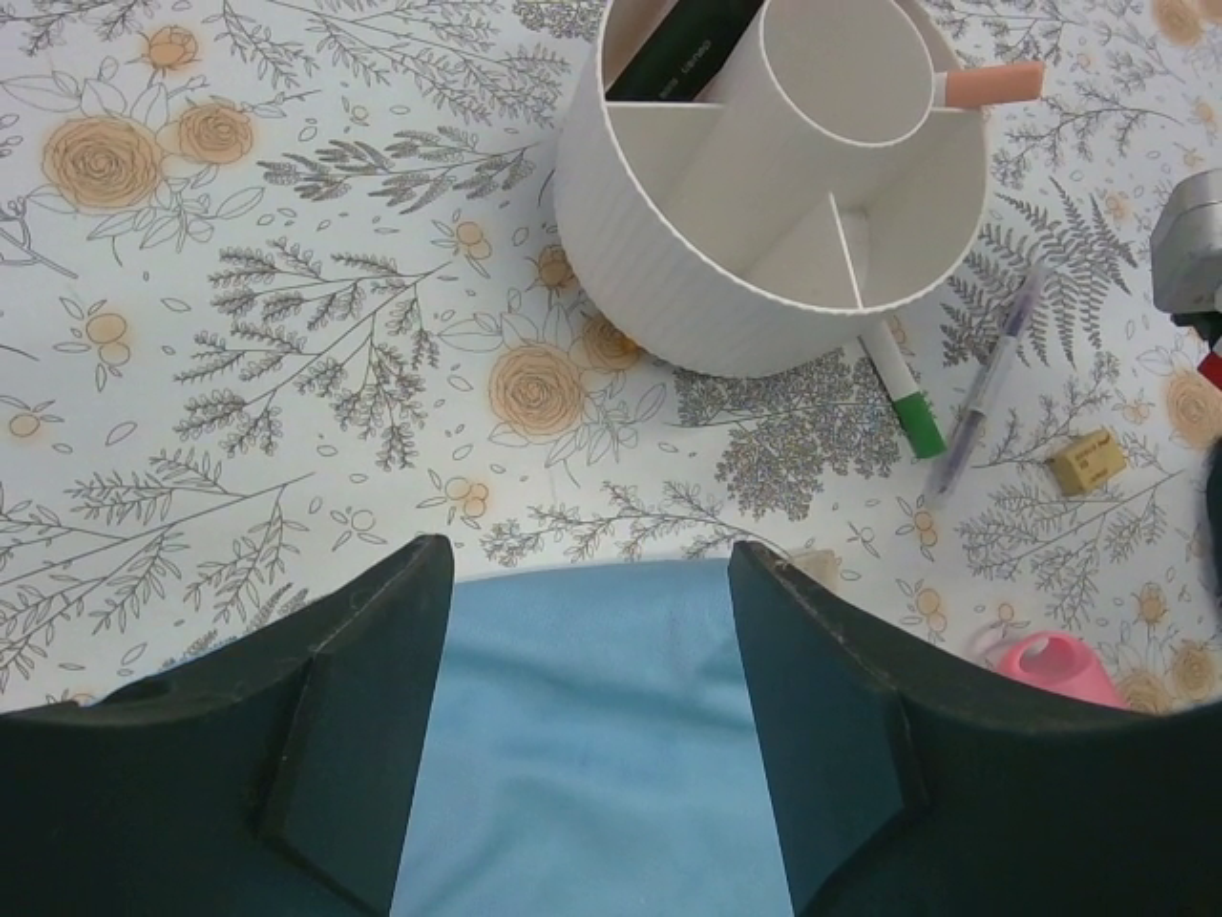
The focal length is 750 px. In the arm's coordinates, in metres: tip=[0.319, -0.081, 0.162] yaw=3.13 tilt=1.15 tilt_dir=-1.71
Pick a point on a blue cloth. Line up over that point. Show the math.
Blue cloth: pixel (594, 763)
Spot straight below the gripper: (494, 600)
Offset right in the picture ≈ 0.039 m
Offset up in the picture ≈ -0.056 m
Picture right, in the arm's axes = (cos(yaw), sin(yaw)) = (cos(3.13), sin(3.13)) = (-1.000, 0.012)
Picture up, in the arm's axes = (-sin(yaw), cos(yaw)) = (-0.012, -1.000)
Move = offset right * picture right + offset up * picture up = 0.039 * (-1.000, 0.012) + (-0.056) * (-0.012, -1.000) = (-0.038, 0.056) m
Goal = tip + move = (0.319, -0.081) + (-0.038, 0.056) = (0.281, -0.025) m
Length of the move = sqrt((-0.038)^2 + 0.056^2) = 0.068 m
Lined up already (within 0.02 m)? 0.068 >= 0.02, so no
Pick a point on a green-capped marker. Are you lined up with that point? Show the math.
Green-capped marker: pixel (904, 390)
Spot straight below the gripper: (494, 600)
Offset right in the picture ≈ 0.187 m
Offset up in the picture ≈ 0.101 m
Picture right, in the arm's axes = (cos(yaw), sin(yaw)) = (cos(3.13), sin(3.13)) = (-1.000, 0.012)
Picture up, in the arm's axes = (-sin(yaw), cos(yaw)) = (-0.012, -1.000)
Move = offset right * picture right + offset up * picture up = 0.187 * (-1.000, 0.012) + 0.101 * (-0.012, -1.000) = (-0.188, -0.099) m
Goal = tip + move = (0.319, -0.081) + (-0.188, -0.099) = (0.131, -0.180) m
Length of the move = sqrt((-0.188)^2 + (-0.099)^2) = 0.212 m
Lined up (within 0.02 m)? 0.212 >= 0.02, so no
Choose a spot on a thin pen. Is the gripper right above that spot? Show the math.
Thin pen: pixel (991, 383)
Spot straight below the gripper: (494, 600)
Offset right in the picture ≈ 0.237 m
Offset up in the picture ≈ 0.110 m
Picture right, in the arm's axes = (cos(yaw), sin(yaw)) = (cos(3.13), sin(3.13)) = (-1.000, 0.012)
Picture up, in the arm's axes = (-sin(yaw), cos(yaw)) = (-0.012, -1.000)
Move = offset right * picture right + offset up * picture up = 0.237 * (-1.000, 0.012) + 0.110 * (-0.012, -1.000) = (-0.238, -0.107) m
Goal = tip + move = (0.319, -0.081) + (-0.238, -0.107) = (0.081, -0.188) m
Length of the move = sqrt((-0.238)^2 + (-0.107)^2) = 0.261 m
Lined up (within 0.02 m)? 0.261 >= 0.02, so no
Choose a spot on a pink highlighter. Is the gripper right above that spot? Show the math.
Pink highlighter: pixel (995, 85)
Spot straight below the gripper: (494, 600)
Offset right in the picture ≈ 0.154 m
Offset up in the picture ≈ 0.174 m
Picture right, in the arm's axes = (cos(yaw), sin(yaw)) = (cos(3.13), sin(3.13)) = (-1.000, 0.012)
Picture up, in the arm's axes = (-sin(yaw), cos(yaw)) = (-0.012, -1.000)
Move = offset right * picture right + offset up * picture up = 0.154 * (-1.000, 0.012) + 0.174 * (-0.012, -1.000) = (-0.156, -0.172) m
Goal = tip + move = (0.319, -0.081) + (-0.156, -0.172) = (0.163, -0.253) m
Length of the move = sqrt((-0.156)^2 + (-0.172)^2) = 0.232 m
Lined up (within 0.02 m)? 0.232 >= 0.02, so no
